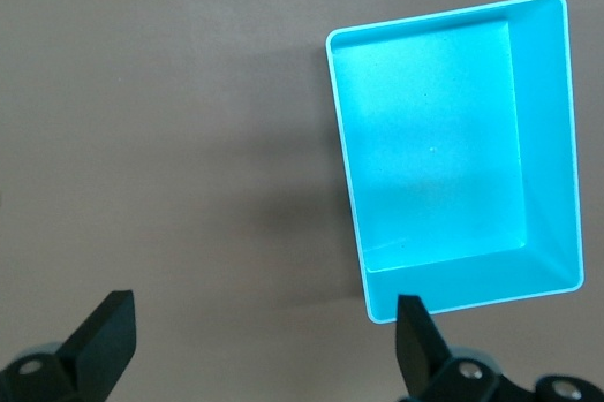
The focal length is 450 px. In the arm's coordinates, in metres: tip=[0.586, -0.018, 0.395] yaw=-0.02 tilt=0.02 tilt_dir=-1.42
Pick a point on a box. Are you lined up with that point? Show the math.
Box: at (545, 130)
Where the gripper would land: (286, 149)
Gap right in the picture ~ 0.294 m
Gap up in the picture ~ 0.025 m
Picture right, in the arm's axes = (cos(yaw), sin(yaw)) = (cos(-0.02), sin(-0.02)) = (1.000, -0.020)
Picture up, in the arm's axes = (-sin(yaw), cos(yaw)) = (0.020, 1.000)
Move = gap right * picture right + gap up * picture up = 0.294 * (1.000, -0.020) + 0.025 * (0.020, 1.000) = (0.294, 0.019) m
Target = tip + move = (0.586, -0.018) + (0.294, 0.019) = (0.880, 0.001) m
Length of the move = sqrt(0.294**2 + 0.019**2) = 0.295 m
Lined up (within 0.02 m)? 0.295 >= 0.02, so no
